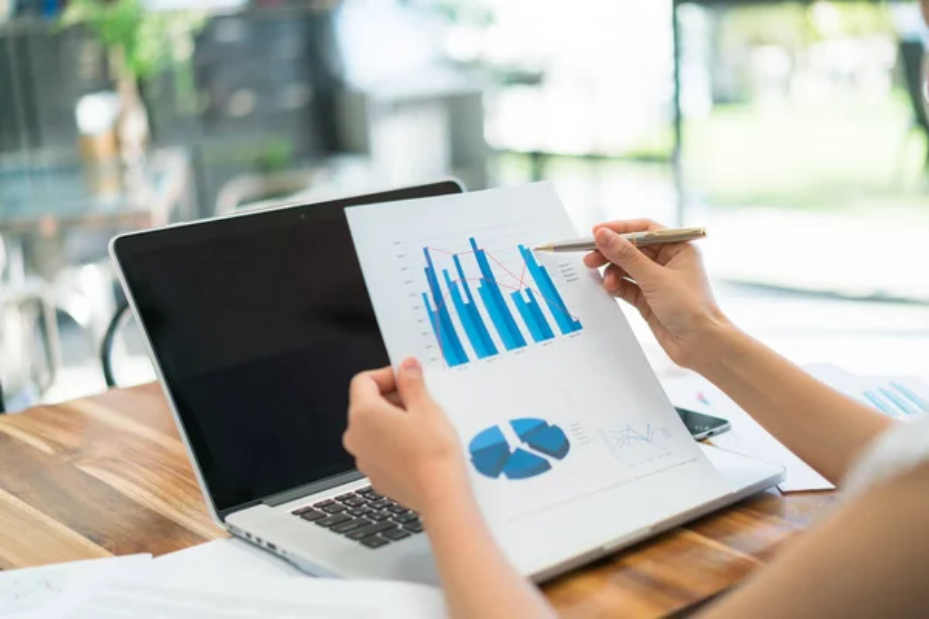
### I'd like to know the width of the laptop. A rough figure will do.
0.3 meters.

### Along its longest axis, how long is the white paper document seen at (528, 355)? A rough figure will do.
0.3 meters.

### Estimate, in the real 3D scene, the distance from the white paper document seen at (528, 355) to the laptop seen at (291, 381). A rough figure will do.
0.2 meters.

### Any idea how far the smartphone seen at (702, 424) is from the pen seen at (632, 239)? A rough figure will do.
0.2 meters.

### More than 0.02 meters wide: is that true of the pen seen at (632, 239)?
No.

